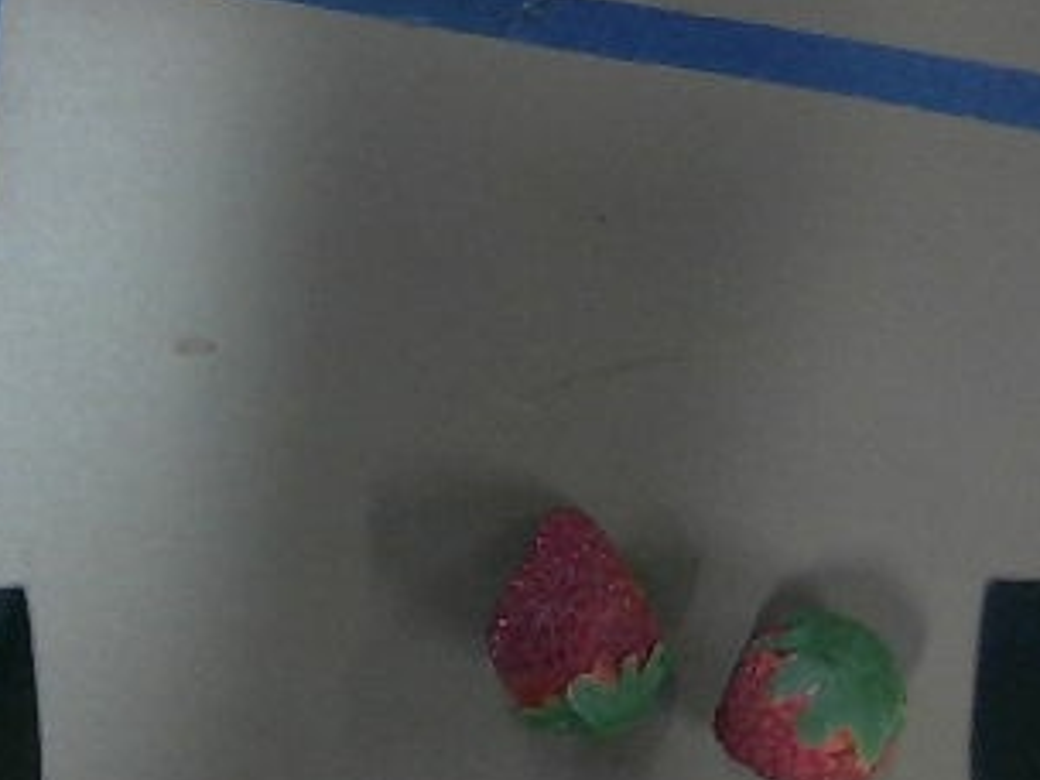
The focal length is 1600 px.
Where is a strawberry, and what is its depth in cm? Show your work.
Location: (576, 641)
Opposite edges: (527, 554), (623, 727)
Size in pixels = √((623 − 527)² + (727 − 554)²) = 198 px
Actual size ≈ 3.5 cm
Depth = focal length × actual size / size in pixels = 1600 × 3.5 / 198 = 28.3 cm
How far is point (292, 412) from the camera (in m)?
0.30
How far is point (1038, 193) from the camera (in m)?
0.28
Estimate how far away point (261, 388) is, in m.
0.30
